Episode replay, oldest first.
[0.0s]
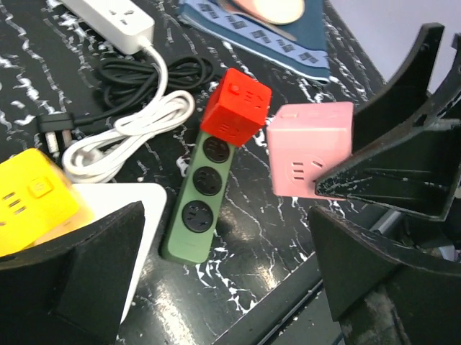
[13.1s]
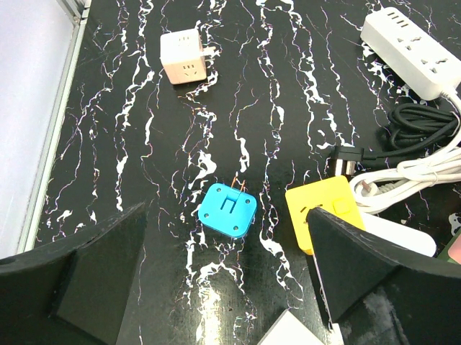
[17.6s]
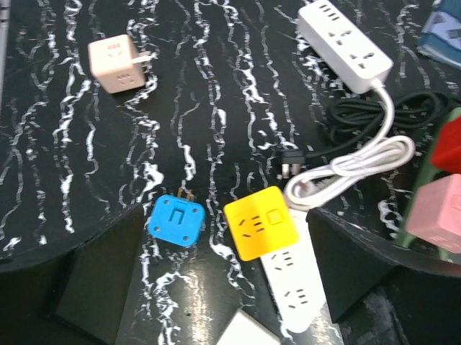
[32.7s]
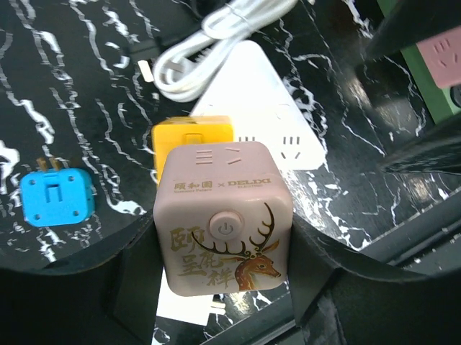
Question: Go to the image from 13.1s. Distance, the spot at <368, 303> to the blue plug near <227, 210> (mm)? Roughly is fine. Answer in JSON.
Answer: {"answer_mm": 263}

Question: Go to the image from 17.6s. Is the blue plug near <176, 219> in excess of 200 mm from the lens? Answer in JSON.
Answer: {"answer": true}

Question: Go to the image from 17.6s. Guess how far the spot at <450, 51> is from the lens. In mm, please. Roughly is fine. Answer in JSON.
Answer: {"answer_mm": 410}

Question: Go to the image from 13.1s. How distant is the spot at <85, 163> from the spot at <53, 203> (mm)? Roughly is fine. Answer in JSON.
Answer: {"answer_mm": 71}

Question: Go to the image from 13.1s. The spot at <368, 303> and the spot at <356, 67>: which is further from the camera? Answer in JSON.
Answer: {"answer": "spot at <356, 67>"}

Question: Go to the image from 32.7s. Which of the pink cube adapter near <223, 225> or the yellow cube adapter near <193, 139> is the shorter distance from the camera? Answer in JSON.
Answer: {"answer": "pink cube adapter"}

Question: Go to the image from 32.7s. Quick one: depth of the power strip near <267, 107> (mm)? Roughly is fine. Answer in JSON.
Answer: {"answer_mm": 255}

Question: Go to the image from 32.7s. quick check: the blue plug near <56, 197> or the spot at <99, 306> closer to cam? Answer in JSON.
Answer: {"answer": "spot at <99, 306>"}

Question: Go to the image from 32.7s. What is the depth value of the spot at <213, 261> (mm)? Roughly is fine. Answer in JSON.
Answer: {"answer_mm": 121}

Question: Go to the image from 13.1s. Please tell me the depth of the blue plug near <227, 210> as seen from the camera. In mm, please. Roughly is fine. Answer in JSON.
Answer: {"answer_mm": 344}

